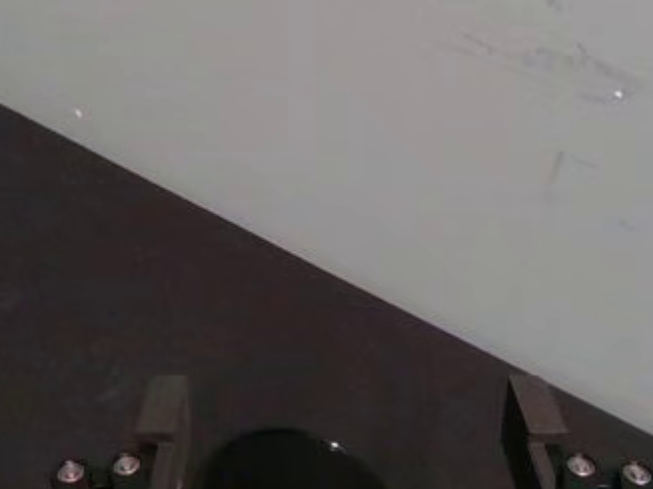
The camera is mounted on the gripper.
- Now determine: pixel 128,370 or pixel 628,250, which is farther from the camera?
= pixel 628,250
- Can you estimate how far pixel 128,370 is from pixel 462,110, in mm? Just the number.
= 204
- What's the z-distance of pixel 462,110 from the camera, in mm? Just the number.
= 397
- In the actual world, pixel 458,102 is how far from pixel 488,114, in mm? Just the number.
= 16
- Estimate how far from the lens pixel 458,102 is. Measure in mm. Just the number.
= 396
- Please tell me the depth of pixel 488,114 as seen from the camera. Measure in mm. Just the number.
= 394
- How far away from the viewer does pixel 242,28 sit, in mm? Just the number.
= 411
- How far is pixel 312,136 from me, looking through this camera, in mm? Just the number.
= 426
